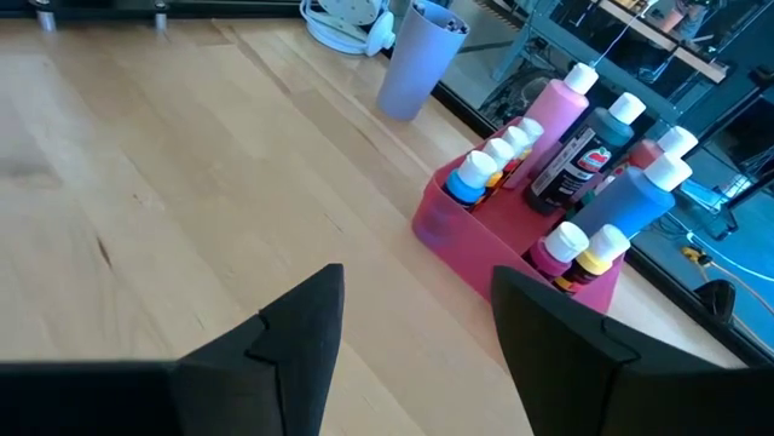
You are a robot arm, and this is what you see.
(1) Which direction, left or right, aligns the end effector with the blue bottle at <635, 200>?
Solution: right
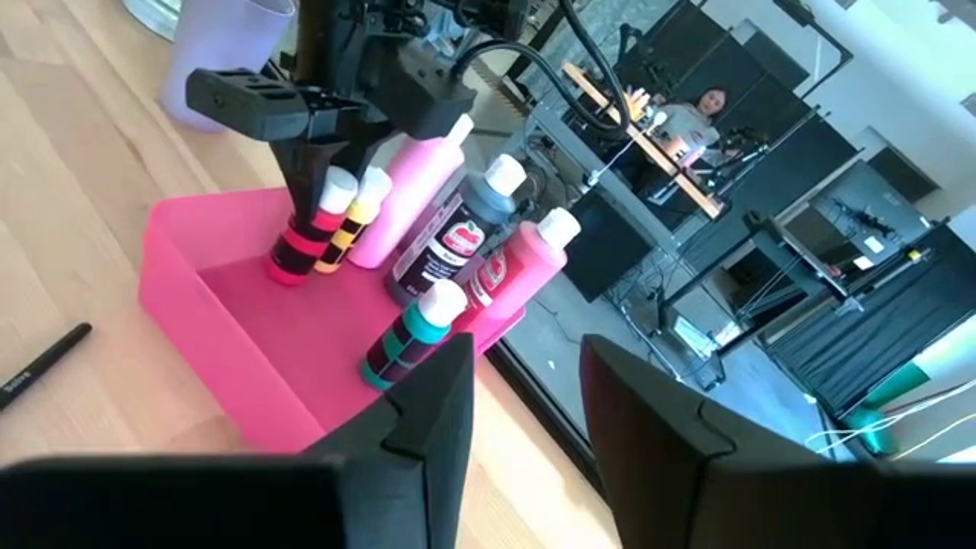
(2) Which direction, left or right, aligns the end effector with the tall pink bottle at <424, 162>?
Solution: left
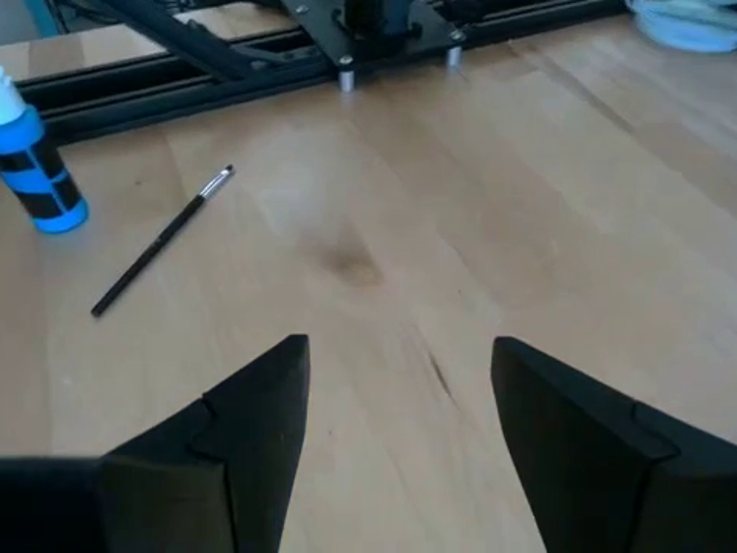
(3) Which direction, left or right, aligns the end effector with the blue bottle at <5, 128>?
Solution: left
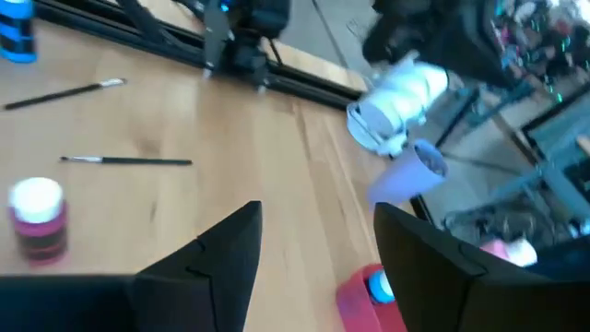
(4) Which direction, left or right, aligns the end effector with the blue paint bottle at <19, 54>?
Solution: left
